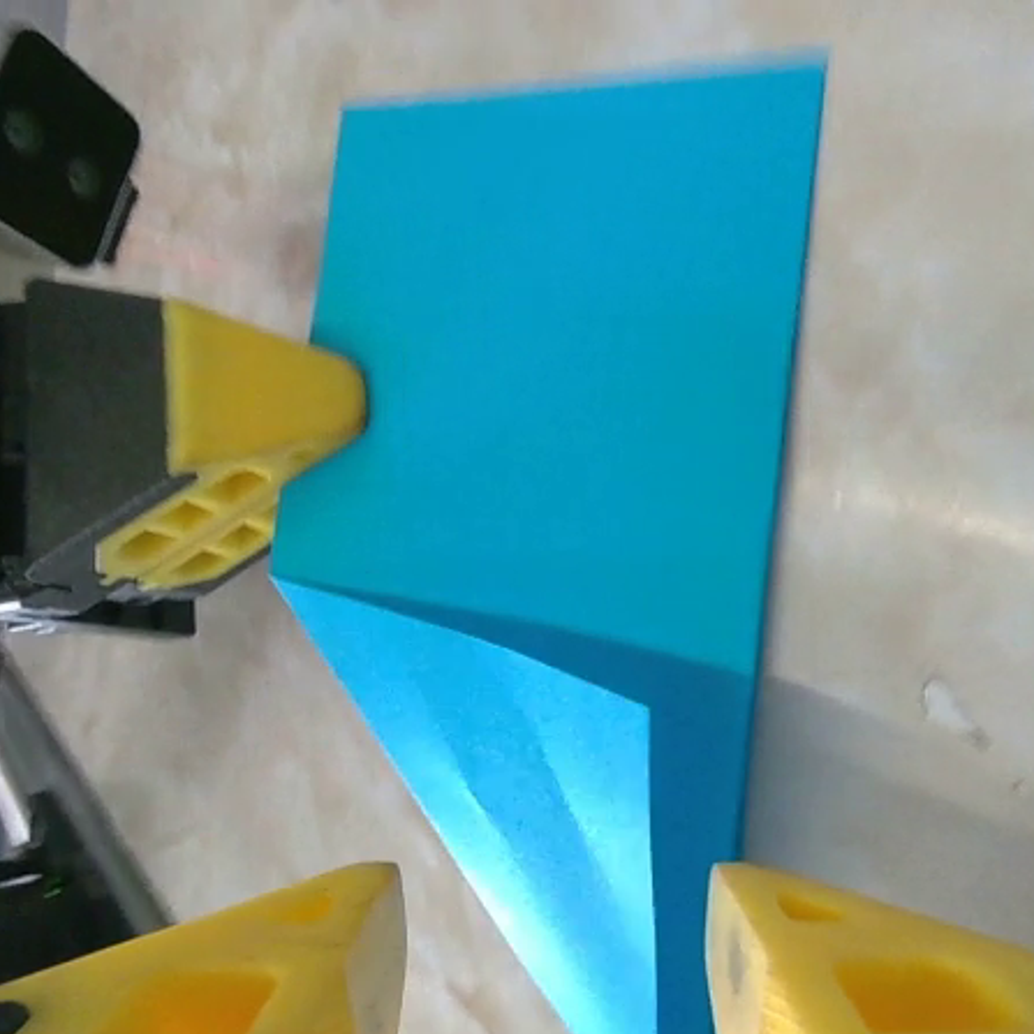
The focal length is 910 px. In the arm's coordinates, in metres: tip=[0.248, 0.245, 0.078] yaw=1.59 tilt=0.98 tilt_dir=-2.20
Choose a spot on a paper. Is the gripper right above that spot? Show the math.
Paper: pixel (563, 278)
Spot straight below the gripper: (905, 818)
Error right in the picture ~ -0.057 m
Error up in the picture ~ 0.097 m
Picture right, in the arm's axes = (cos(yaw), sin(yaw)) = (cos(1.59), sin(1.59)) = (-0.019, 1.000)
Picture up, in the arm's axes = (-sin(yaw), cos(yaw)) = (-1.000, -0.019)
Move = error right * picture right + error up * picture up = -0.057 * (-0.019, 1.000) + 0.097 * (-1.000, -0.019) = (-0.096, -0.059) m
New position = tip + move = (0.248, 0.245) + (-0.096, -0.059) = (0.152, 0.186) m
Length of the move = sqrt((-0.096)**2 + (-0.059)**2) = 0.113 m
Lined up (within 0.02 m)? 0.113 >= 0.02, so no
